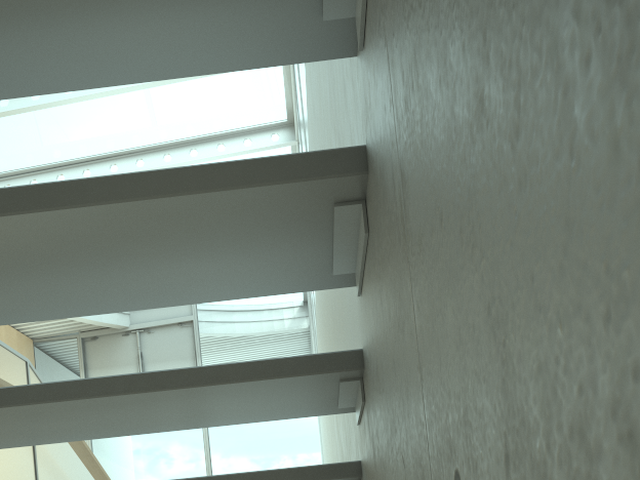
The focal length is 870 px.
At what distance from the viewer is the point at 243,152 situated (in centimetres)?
1030

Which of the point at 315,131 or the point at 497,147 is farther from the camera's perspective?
the point at 315,131

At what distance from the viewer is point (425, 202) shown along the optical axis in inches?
29.1

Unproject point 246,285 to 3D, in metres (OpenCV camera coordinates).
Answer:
(-0.13, 0.08, 1.62)

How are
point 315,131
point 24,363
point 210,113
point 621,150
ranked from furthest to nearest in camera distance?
point 210,113
point 24,363
point 315,131
point 621,150

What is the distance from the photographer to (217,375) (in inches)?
64.8

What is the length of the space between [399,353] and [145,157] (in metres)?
9.55

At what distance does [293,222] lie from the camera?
4.51 feet

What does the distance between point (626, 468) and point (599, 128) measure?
114mm

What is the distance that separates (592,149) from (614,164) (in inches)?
0.9

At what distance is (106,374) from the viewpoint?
579 inches

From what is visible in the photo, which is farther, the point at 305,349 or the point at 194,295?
the point at 305,349

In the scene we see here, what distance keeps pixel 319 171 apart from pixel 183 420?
0.91 m

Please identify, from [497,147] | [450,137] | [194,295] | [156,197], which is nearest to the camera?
[497,147]

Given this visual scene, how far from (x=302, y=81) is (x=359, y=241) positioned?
15.9 feet

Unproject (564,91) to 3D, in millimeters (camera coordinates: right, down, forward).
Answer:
(91, -51, 362)

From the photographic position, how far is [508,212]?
0.46m

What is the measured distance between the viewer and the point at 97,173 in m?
10.2

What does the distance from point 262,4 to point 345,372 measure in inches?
28.0

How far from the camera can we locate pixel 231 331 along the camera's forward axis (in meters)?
14.9

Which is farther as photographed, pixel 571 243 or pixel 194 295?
pixel 194 295

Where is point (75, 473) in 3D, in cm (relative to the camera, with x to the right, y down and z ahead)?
(-144, 131, 494)

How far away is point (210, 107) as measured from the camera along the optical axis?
9736mm
